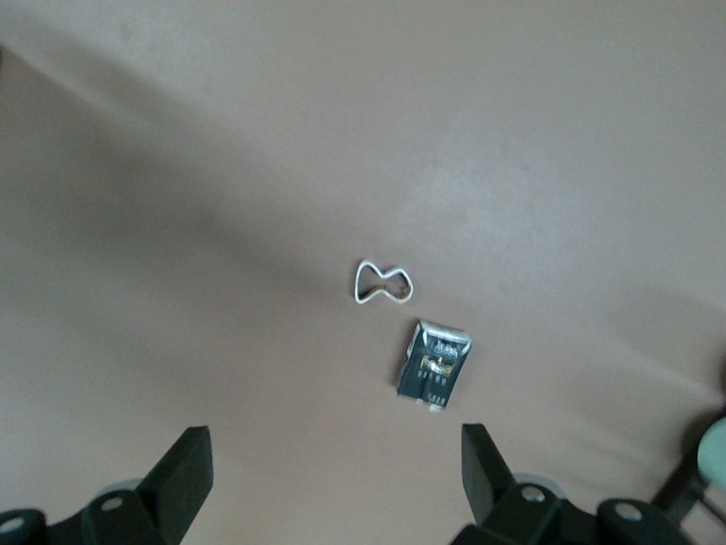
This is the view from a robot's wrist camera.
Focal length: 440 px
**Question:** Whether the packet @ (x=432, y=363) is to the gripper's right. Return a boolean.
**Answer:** true

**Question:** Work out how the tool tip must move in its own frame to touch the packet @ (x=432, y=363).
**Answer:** 0.076 m to the right; 0.053 m down; 0.245 m forward

